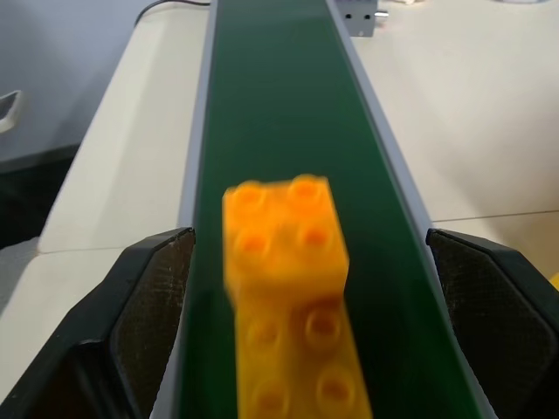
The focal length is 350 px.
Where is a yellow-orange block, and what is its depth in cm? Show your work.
Location: (284, 248)
Opposite edges: (224, 247), (342, 234)
Apparent size = √((342 - 224)² + (247 - 234)²) = 119 px
True size ≈ 3.2 cm
Distance = focal length × true size / apparent size = 350 × 3.2 / 119 = 9.4 cm
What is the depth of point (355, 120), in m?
0.163
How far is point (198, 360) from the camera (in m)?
0.099
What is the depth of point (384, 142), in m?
0.155
